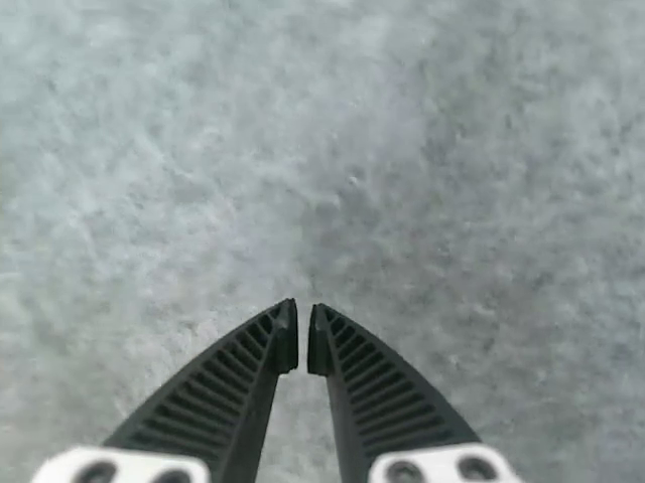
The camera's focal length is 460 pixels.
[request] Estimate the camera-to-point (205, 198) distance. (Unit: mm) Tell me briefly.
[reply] In this image, the depth of point (205, 198) is roughly 177 mm.
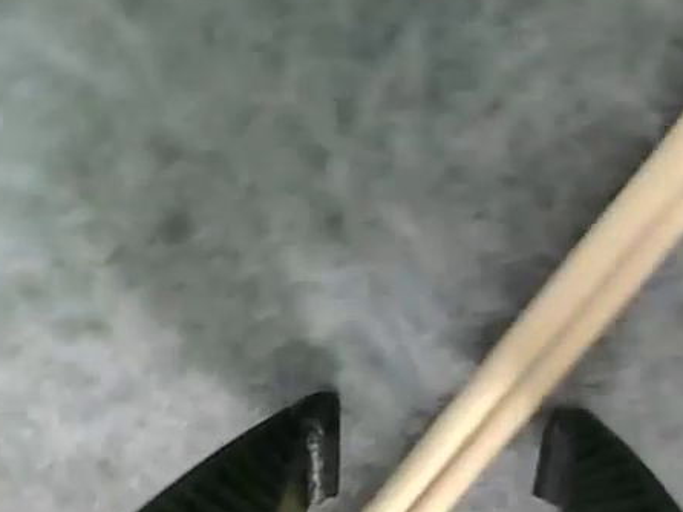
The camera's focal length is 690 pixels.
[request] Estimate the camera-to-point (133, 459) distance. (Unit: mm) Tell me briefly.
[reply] In this image, the depth of point (133, 459) is roughly 122 mm.
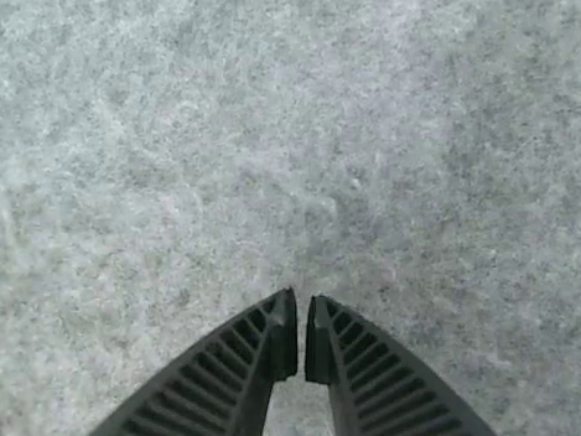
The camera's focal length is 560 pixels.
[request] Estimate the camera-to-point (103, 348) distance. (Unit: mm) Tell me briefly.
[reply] In this image, the depth of point (103, 348) is roughly 170 mm.
